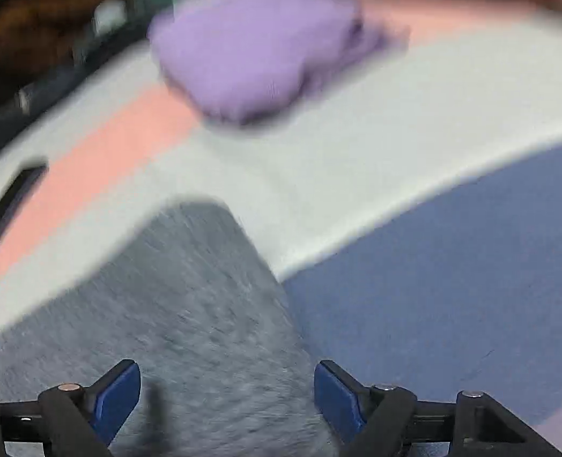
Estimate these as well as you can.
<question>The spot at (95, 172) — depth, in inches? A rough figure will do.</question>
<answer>Roughly 16 in from the viewpoint.</answer>
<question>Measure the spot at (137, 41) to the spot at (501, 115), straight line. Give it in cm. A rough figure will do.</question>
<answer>Around 55 cm.</answer>
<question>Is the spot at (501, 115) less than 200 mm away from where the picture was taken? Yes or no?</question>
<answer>no</answer>
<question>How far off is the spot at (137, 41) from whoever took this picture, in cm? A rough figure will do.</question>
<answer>That's 58 cm.</answer>
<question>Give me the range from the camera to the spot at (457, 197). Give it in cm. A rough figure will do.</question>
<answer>It's roughly 26 cm from the lens.</answer>
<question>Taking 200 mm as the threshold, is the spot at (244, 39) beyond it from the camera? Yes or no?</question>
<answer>yes</answer>
